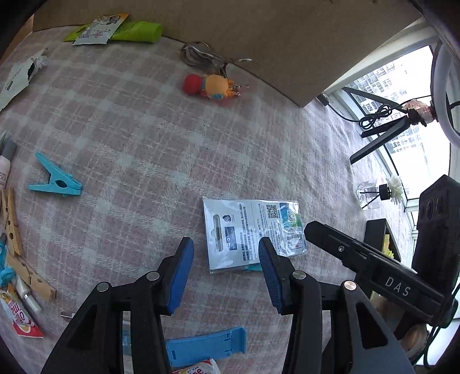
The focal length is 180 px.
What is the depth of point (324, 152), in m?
0.226
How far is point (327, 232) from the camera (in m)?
0.127
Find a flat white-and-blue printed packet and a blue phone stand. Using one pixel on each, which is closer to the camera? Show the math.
Flat white-and-blue printed packet: at (247, 227), depth ≈ 14.2 cm
Blue phone stand: at (205, 343), depth ≈ 11.7 cm
Depths: 11.7 < 14.2
Answer: blue phone stand
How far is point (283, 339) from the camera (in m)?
0.157
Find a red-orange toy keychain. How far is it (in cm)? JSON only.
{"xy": [210, 85], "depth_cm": 14.1}
